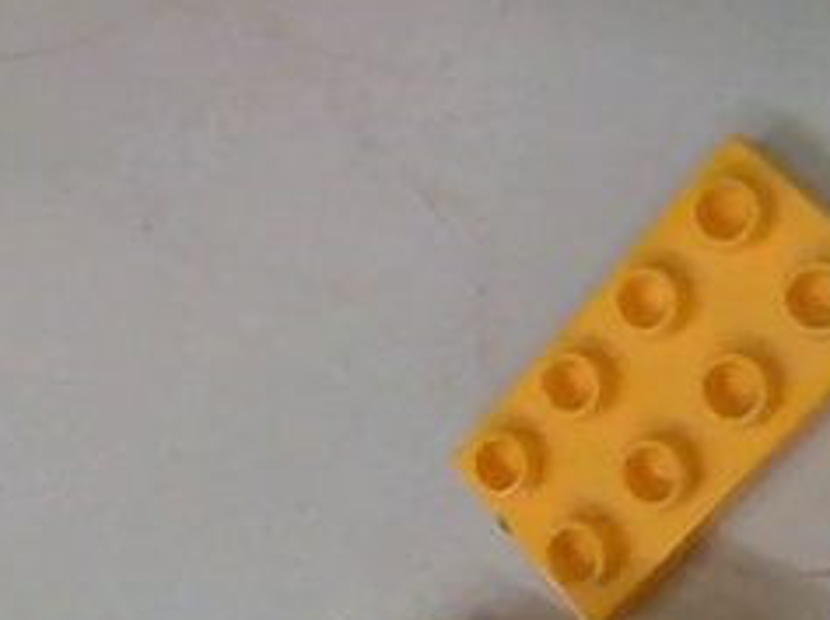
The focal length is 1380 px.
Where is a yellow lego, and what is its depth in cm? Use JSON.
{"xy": [744, 310], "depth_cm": 17.8}
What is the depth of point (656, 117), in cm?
19.9
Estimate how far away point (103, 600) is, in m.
0.26
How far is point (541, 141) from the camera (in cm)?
21.0
